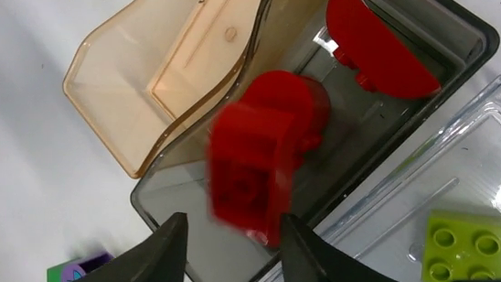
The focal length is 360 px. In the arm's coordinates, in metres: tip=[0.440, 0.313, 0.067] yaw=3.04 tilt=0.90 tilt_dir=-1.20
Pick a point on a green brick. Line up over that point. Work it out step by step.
Green brick: pixel (467, 245)
Spot straight below the gripper: (253, 211)
Error right in the picture ≈ 0.087 m
Error up in the picture ≈ -0.014 m
Picture right, in the arm's axes = (cos(yaw), sin(yaw)) = (cos(3.04), sin(3.04)) = (-0.995, 0.101)
Picture up, in the arm's axes = (-sin(yaw), cos(yaw)) = (-0.101, -0.995)
Move = error right * picture right + error up * picture up = 0.087 * (-0.995, 0.101) + (-0.014) * (-0.101, -0.995) = (-0.085, 0.023) m
New position = tip + move = (0.440, 0.313) + (-0.085, 0.023) = (0.355, 0.336) m
Length of the move = sqrt((-0.085)^2 + 0.023^2) = 0.088 m
Lined up before the move (within 0.02 m)? 0.088 >= 0.02, so no
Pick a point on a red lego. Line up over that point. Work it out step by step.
Red lego: pixel (390, 70)
Spot straight below the gripper: (253, 211)
Error right in the picture ≈ 0.055 m
Error up in the picture ≈ 0.062 m
Picture right, in the arm's axes = (cos(yaw), sin(yaw)) = (cos(3.04), sin(3.04)) = (-0.995, 0.101)
Picture up, in the arm's axes = (-sin(yaw), cos(yaw)) = (-0.101, -0.995)
Move = error right * picture right + error up * picture up = 0.055 * (-0.995, 0.101) + 0.062 * (-0.101, -0.995) = (-0.061, -0.056) m
New position = tip + move = (0.440, 0.313) + (-0.061, -0.056) = (0.379, 0.257) m
Length of the move = sqrt((-0.061)^2 + (-0.056)^2) = 0.083 m
Lined up before the move (within 0.02 m)? 0.083 >= 0.02, so no
